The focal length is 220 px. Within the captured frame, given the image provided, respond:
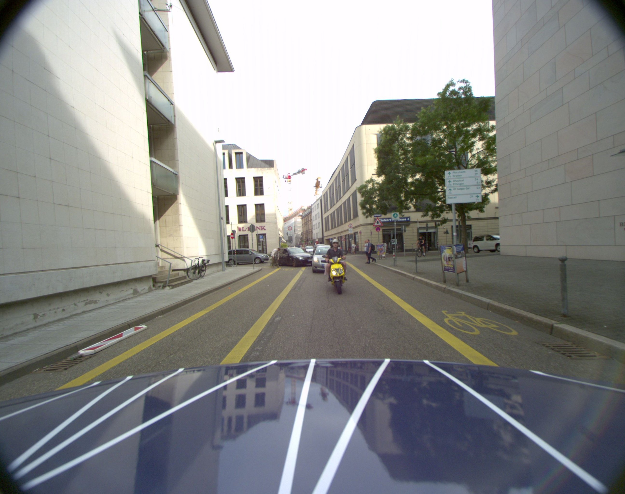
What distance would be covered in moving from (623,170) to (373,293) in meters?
10.1

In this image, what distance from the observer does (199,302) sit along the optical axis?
7596 millimetres

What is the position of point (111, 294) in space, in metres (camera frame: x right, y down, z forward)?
(-5.99, 1.34, 6.49)

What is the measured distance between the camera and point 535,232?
11271 mm

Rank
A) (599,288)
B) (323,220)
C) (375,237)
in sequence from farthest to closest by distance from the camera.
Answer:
(323,220), (375,237), (599,288)

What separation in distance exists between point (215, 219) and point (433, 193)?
16.1 metres

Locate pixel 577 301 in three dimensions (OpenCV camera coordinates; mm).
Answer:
(5758, 1131, 4789)

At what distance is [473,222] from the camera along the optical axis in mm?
31014

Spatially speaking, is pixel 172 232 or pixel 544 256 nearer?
pixel 172 232

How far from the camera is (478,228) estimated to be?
102 feet

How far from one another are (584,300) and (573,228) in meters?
7.55

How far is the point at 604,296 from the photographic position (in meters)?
4.95

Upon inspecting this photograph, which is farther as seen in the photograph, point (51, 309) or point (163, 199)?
point (163, 199)

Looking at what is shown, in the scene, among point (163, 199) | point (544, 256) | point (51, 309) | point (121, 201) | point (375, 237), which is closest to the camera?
point (51, 309)

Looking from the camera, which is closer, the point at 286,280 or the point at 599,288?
the point at 599,288

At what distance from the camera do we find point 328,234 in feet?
208

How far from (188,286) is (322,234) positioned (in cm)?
6261

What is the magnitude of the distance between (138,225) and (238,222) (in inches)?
900

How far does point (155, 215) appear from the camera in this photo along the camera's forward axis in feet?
33.0

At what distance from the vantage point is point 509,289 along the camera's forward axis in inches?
244

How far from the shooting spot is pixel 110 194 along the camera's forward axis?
6.49 meters

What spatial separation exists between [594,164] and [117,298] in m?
17.9

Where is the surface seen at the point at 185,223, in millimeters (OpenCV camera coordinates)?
(-6152, -1258, 10503)
